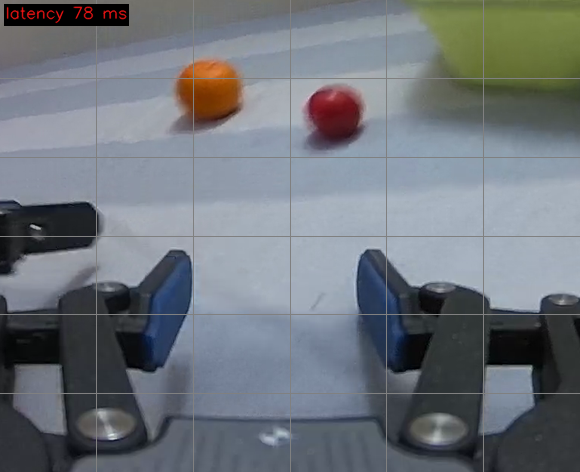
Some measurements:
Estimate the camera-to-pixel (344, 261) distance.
7.5 inches from the camera.
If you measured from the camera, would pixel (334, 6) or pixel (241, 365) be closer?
Pixel (241, 365) is closer to the camera.
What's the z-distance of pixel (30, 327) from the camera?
The camera is 3.4 inches from pixel (30, 327).
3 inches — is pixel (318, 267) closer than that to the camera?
nope
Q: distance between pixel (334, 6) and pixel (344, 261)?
About 13.6 inches.
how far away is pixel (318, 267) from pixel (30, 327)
I'd say 4.6 inches.
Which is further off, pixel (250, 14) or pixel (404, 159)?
Farther: pixel (250, 14)
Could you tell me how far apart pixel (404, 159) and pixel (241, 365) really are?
Best guess: 4.4 inches.
